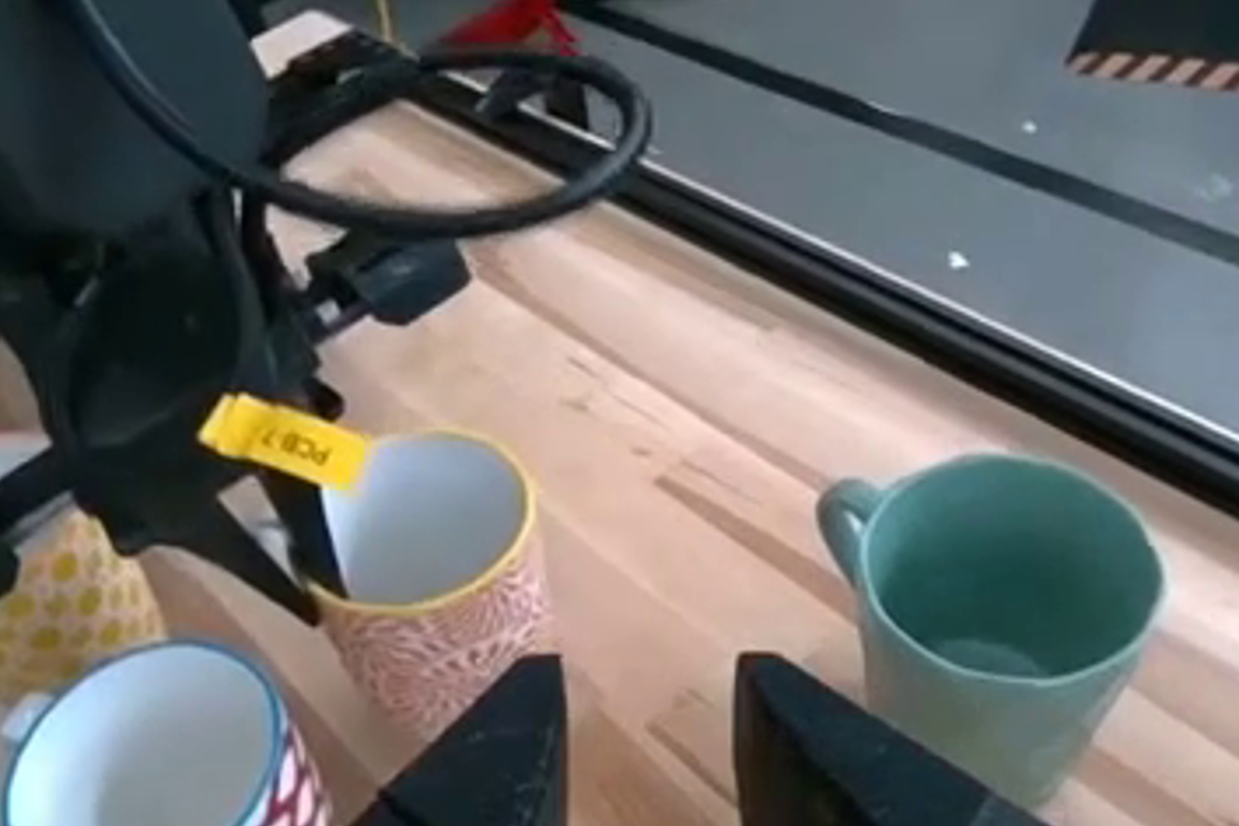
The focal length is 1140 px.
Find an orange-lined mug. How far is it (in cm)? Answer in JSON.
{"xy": [435, 614], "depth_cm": 35.4}
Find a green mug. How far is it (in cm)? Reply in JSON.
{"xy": [995, 554], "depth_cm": 39.2}
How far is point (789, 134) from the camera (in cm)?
223.5
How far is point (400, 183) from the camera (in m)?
0.723
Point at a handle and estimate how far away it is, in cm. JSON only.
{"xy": [855, 498], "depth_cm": 39.1}
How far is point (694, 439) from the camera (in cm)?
53.4
